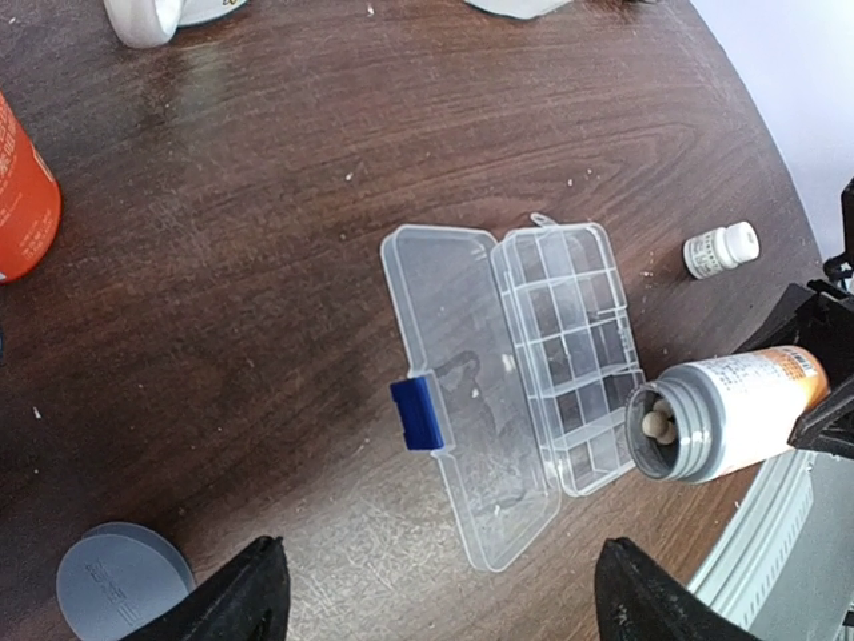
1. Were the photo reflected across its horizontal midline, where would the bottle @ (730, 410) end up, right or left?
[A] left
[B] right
B
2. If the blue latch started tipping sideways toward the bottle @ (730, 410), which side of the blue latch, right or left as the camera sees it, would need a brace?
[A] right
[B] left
A
